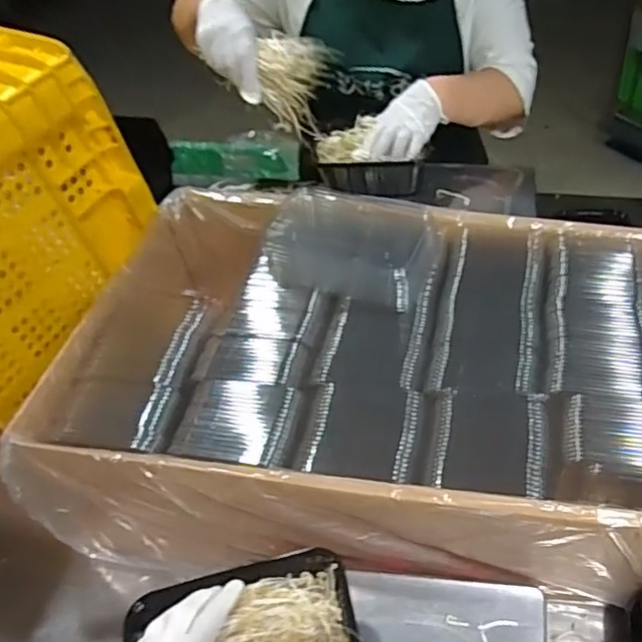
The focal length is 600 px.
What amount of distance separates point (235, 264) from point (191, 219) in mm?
77

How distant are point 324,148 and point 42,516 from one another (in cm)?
65.3

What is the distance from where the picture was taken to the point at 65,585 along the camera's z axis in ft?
2.310

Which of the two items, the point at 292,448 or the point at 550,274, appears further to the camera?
the point at 550,274

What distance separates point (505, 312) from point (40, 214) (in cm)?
54.6

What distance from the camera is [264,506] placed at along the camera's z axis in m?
0.554

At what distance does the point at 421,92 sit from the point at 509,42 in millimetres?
216

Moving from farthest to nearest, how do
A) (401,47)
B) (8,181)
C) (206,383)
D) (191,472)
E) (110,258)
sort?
(401,47) > (110,258) > (8,181) > (206,383) > (191,472)

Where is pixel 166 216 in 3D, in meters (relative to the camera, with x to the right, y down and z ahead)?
(-0.190, -0.125, 0.869)

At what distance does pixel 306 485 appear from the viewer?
0.533m

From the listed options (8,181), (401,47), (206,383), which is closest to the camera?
(206,383)

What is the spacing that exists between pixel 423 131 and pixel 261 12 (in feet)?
1.225

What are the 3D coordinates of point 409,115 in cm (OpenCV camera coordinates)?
(13.9, -29.5, 94.3)

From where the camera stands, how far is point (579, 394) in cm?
56.8

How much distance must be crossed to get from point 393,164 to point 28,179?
18.66 inches

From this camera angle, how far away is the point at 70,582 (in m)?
0.703

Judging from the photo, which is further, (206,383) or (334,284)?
(334,284)

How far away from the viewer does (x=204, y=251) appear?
898 mm

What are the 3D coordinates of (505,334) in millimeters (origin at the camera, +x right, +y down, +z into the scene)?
(232, 17, 731)

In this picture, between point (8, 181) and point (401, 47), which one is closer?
point (8, 181)

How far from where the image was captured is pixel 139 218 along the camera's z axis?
0.856 m

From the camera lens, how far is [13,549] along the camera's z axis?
29.64 inches

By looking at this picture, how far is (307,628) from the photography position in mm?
456
